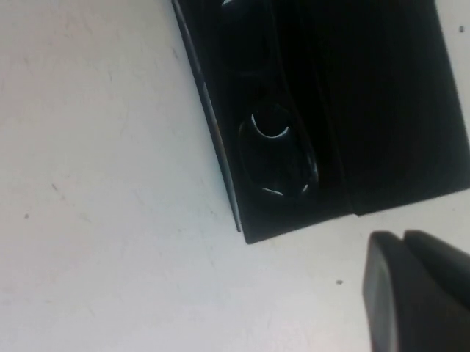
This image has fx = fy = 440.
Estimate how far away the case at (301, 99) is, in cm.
23.8
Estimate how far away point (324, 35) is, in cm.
23.1
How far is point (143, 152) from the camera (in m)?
0.272
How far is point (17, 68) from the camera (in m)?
0.264
